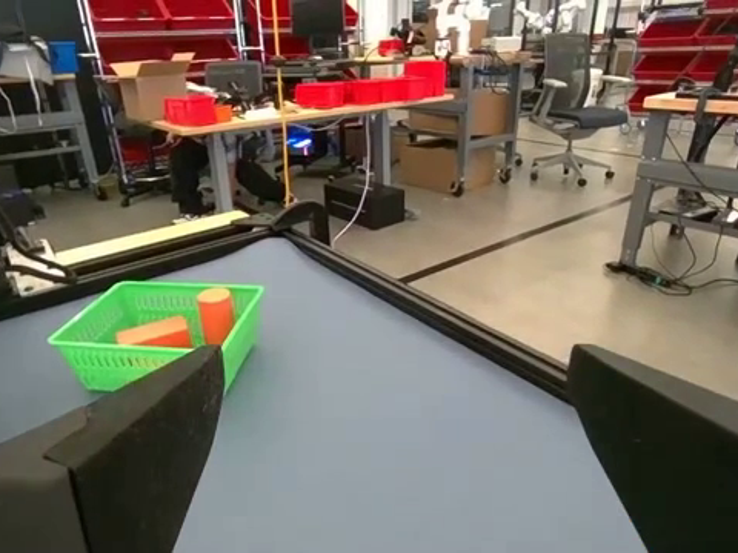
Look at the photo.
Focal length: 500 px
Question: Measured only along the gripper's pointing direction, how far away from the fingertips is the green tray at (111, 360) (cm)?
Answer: 24.6 cm.

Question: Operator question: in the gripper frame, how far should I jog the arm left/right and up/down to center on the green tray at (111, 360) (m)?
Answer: Left 0.199 m; down 0.142 m.

